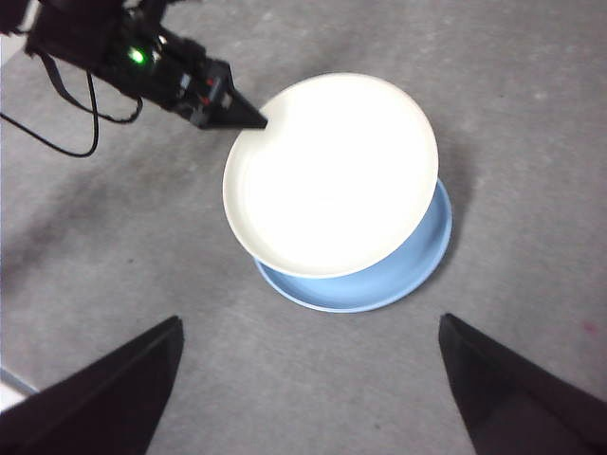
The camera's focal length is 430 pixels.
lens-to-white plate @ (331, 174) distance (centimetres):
40.2
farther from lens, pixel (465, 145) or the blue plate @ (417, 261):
pixel (465, 145)
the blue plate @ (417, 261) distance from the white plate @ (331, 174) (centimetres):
11.5
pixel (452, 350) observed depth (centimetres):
11.1
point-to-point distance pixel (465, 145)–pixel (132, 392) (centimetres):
44.8
